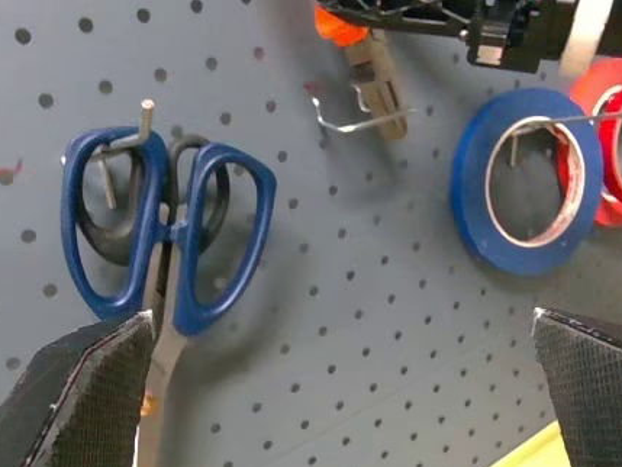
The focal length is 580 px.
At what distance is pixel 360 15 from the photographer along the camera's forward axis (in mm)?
230

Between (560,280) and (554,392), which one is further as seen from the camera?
(560,280)

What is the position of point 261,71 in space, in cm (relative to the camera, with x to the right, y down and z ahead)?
(-2.3, -7.5, 27.3)

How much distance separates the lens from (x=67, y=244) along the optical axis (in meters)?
0.212

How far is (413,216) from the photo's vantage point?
33.2 cm

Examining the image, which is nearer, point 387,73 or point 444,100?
point 387,73

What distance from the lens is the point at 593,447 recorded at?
0.084 metres

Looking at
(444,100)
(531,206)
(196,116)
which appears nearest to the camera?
(196,116)

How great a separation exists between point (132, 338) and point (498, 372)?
0.350 m

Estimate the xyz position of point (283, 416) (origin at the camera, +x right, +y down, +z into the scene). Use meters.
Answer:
(-0.015, 0.103, 0.313)

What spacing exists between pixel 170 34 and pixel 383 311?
186 millimetres

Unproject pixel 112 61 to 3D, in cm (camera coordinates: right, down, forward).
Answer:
(-8.3, -7.2, 24.1)

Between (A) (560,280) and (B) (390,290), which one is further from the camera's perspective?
(A) (560,280)

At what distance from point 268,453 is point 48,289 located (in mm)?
153

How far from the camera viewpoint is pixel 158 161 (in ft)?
0.721

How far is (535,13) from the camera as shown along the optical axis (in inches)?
8.08

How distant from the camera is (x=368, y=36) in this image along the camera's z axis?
26.1 cm

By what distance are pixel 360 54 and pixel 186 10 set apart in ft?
0.260

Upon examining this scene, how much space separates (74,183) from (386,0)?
0.439 ft

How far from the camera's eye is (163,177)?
223 mm

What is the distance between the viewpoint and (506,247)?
35.3cm

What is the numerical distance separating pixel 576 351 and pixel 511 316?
31.4 centimetres

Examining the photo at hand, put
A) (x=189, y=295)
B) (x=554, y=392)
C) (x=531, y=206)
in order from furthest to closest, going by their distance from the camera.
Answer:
(x=531, y=206) → (x=189, y=295) → (x=554, y=392)
